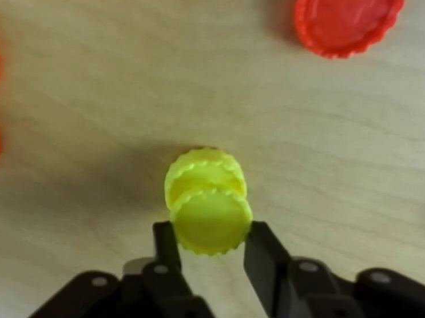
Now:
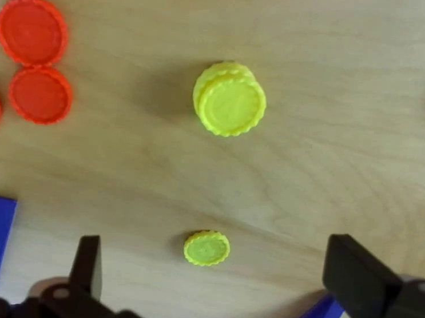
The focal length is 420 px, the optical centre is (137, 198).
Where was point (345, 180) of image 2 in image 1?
hidden
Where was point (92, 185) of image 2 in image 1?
[18, 257]
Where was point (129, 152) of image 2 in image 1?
[69, 223]
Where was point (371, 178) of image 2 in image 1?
hidden
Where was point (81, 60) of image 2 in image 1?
[16, 103]
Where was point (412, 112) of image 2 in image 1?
[411, 218]
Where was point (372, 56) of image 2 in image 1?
[378, 149]
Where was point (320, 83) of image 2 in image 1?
[313, 172]
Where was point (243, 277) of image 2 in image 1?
out of view
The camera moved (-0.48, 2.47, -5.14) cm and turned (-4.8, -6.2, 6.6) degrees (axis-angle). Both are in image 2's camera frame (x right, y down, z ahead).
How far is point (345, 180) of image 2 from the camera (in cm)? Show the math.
In image 1: hidden, so can't triangulate
Depth by eye ≈ 25.8 cm
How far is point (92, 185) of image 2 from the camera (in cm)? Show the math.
In image 1: (18, 257)
Lens distortion: small
Corrected for the turn = (18, 257) rotated by (4.8, 6.2, -6.6) degrees = (72, 231)
Shift in y = 231 - 185 = 46 px
Pixels from centre = 231 - 198 = 33 px
Depth = (focal length * move down - pixels from centre * move ahead) / shift = (420 * 2.47 - 33 * (-5.14)) / 46 = (1037.4 - (-169.62)) / 46 = 1207.02 / 46 = 26.2 cm
